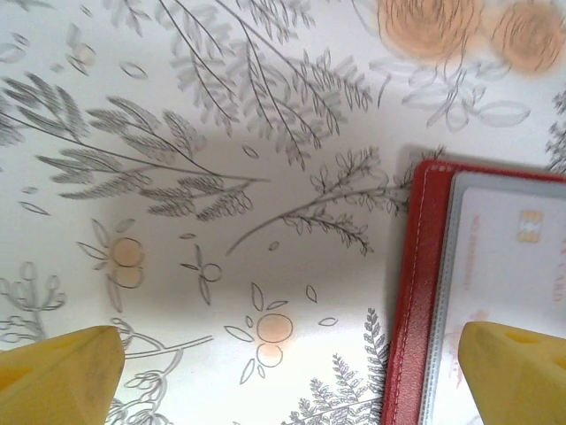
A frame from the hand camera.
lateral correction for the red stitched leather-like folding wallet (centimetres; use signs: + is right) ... +5.1
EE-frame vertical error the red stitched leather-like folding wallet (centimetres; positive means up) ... +3.1
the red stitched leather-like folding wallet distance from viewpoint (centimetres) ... 12.1
